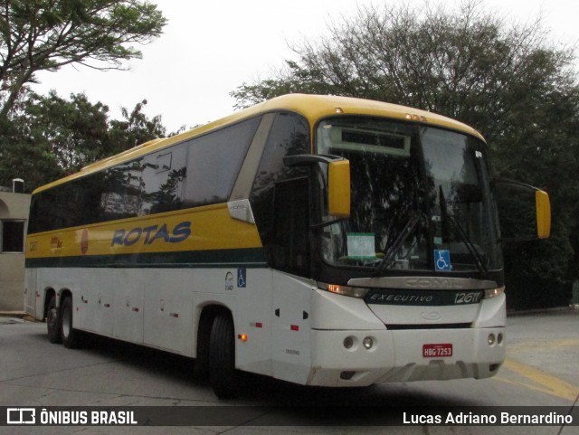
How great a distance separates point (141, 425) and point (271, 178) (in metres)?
2.99

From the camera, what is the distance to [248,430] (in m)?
6.85

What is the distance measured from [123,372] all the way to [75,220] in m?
4.08

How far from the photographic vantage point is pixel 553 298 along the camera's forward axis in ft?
128

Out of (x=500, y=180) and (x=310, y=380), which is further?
(x=500, y=180)

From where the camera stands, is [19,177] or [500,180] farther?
[19,177]

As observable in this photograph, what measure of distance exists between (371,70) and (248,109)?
17748 mm

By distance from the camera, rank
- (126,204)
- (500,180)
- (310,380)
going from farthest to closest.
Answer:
(126,204) > (500,180) > (310,380)

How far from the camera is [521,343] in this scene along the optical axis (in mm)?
15664

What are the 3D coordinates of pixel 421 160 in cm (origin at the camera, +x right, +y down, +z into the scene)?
(144, -62, 745)

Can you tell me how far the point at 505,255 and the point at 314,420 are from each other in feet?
88.0

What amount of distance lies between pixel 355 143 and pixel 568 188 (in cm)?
2311

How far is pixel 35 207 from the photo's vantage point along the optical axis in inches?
664

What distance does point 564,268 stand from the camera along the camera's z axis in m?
32.3

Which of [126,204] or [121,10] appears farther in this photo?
[121,10]

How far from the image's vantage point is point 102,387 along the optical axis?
9500 millimetres

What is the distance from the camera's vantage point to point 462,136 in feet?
26.5

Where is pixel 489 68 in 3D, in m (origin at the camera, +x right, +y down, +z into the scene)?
(7.21, -5.37, 24.58)

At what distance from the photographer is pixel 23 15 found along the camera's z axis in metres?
23.4

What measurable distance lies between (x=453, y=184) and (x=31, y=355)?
29.5 feet

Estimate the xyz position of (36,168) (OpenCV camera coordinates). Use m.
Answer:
(-12.05, -2.33, 32.53)

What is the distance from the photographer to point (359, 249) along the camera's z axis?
22.4 feet

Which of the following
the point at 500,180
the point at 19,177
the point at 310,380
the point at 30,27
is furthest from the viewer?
the point at 19,177
